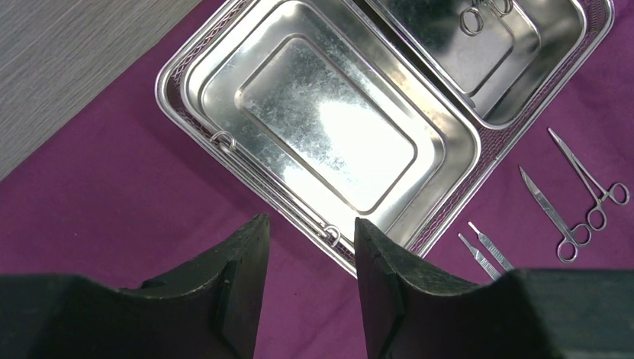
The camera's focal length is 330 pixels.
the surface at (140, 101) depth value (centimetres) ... 29
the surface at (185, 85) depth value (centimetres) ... 25
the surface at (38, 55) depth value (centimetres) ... 28
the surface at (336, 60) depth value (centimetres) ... 32
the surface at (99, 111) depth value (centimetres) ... 29
